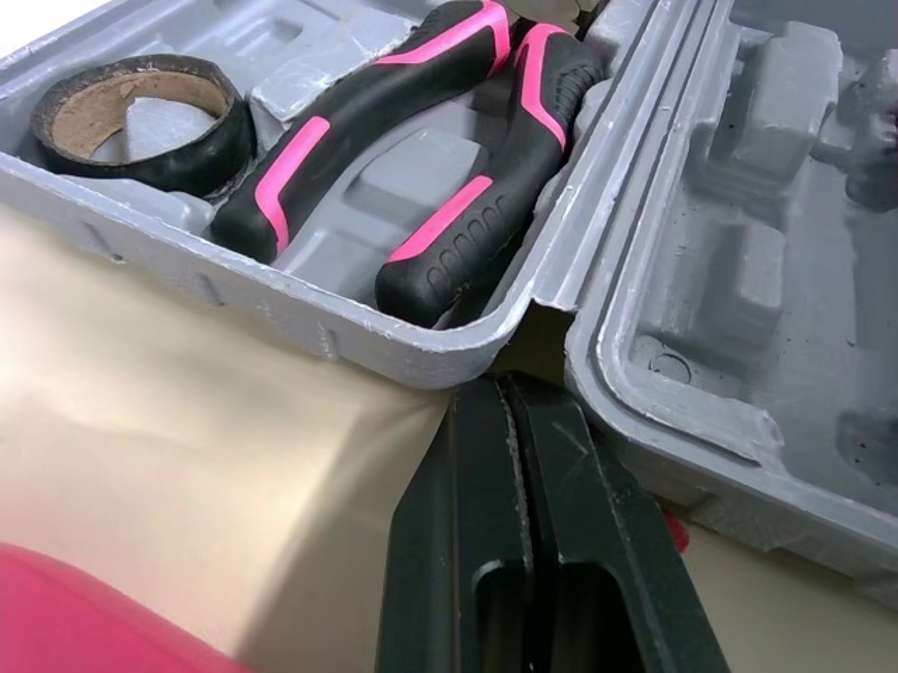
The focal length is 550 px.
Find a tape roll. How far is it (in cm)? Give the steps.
Pixel: (82, 111)
Edges: (41, 100), (254, 136)
Size in pixels = √((254 − 41)² + (136 − 100)²) = 216 px
Real size ≈ 4.3 cm
Distance = focal length × real size ÷ size in pixels = 550 × 4.3 ÷ 216 = 10.9 cm
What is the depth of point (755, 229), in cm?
11.0
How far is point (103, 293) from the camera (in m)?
0.114
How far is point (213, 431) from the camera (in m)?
0.098
